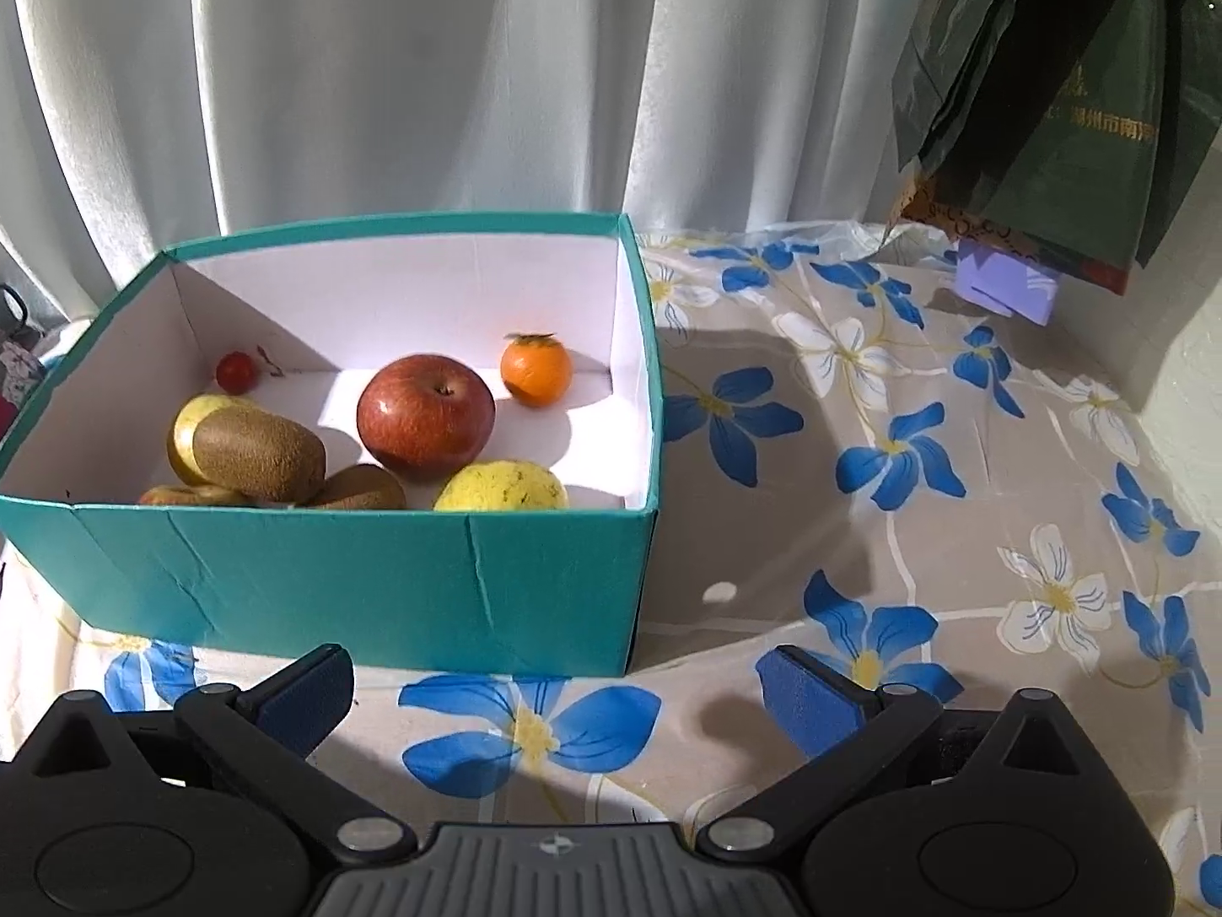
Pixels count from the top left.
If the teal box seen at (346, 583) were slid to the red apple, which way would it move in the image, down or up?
up
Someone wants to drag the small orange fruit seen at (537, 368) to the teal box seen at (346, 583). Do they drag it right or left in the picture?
left
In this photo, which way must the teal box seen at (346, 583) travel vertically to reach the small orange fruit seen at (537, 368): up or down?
up
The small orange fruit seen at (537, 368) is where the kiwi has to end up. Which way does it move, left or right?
right
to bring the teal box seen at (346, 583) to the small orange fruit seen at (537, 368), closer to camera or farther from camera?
farther
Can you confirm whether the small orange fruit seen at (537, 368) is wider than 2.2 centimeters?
yes
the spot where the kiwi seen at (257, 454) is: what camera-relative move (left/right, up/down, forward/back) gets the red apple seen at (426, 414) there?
left 6.7 centimeters, then down 2.1 centimeters, then back 4.2 centimeters
